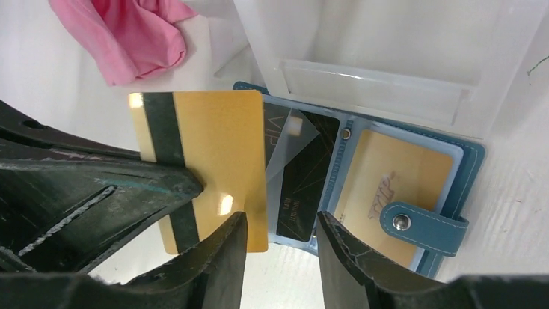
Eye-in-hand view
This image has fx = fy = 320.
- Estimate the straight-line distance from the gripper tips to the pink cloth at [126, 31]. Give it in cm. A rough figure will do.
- I estimate 22 cm.
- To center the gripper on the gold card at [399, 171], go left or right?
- Should be right.
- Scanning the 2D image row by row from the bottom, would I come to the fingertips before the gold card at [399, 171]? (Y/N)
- Y.
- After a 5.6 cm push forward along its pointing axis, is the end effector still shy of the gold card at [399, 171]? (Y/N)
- N
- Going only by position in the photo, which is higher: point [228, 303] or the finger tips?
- In the photo, the finger tips appear higher than point [228, 303].
